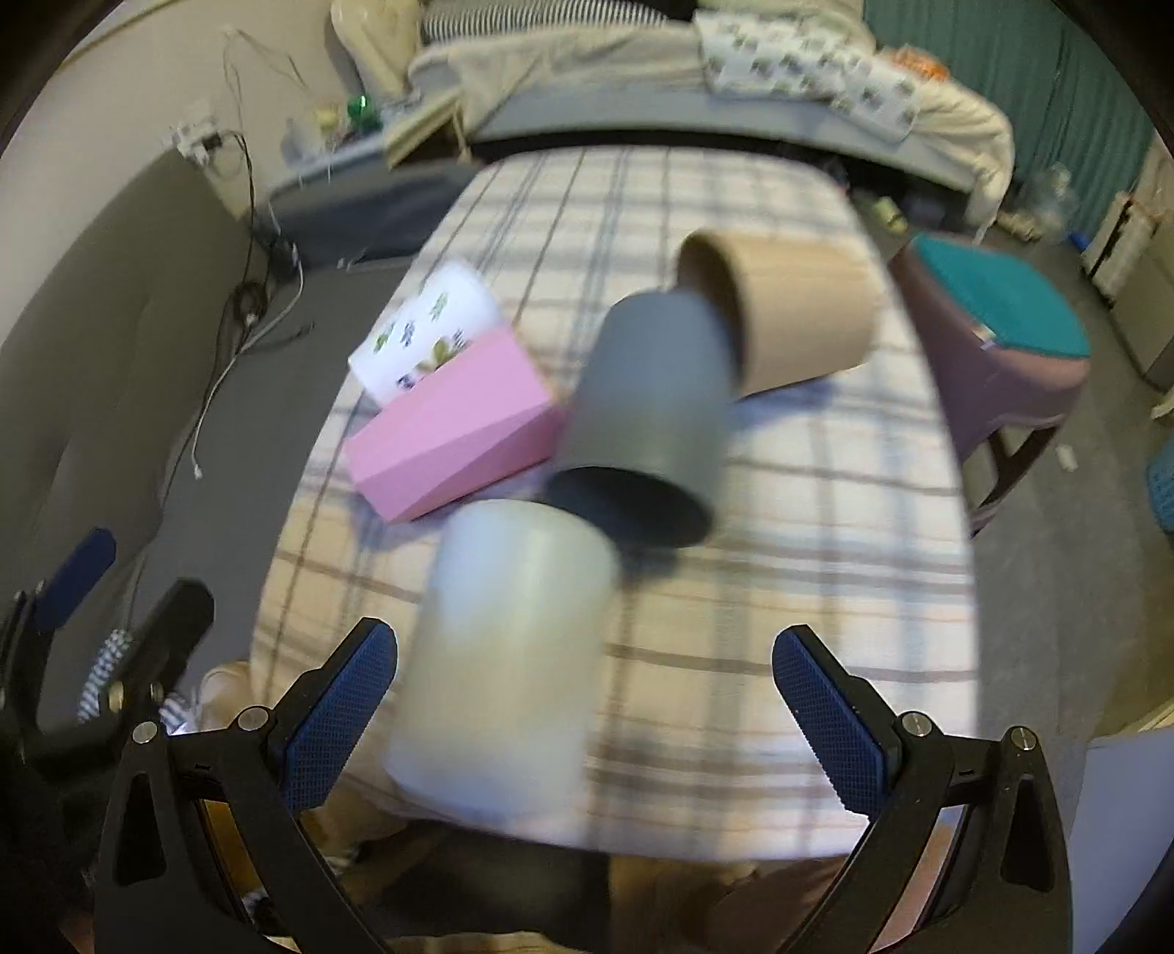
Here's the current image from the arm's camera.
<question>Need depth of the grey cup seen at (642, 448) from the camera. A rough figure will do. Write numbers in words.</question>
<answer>Fifteen centimetres</answer>
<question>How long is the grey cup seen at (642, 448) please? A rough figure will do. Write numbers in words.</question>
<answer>Twelve centimetres</answer>
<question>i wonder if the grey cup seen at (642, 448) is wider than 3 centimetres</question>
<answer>Yes</answer>
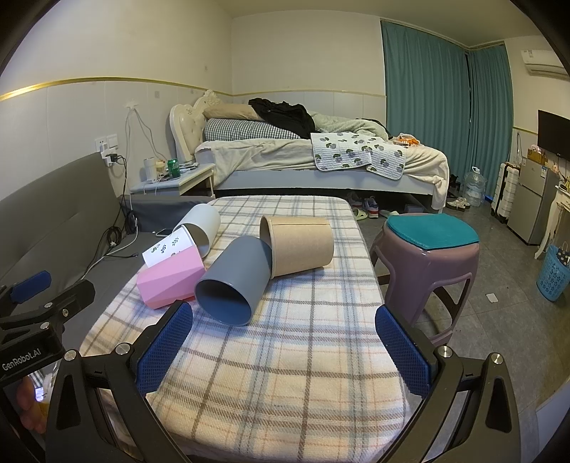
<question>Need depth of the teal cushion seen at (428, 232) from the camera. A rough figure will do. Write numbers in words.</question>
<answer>Forty-nine centimetres</answer>
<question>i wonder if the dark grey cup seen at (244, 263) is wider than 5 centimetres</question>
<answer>Yes</answer>
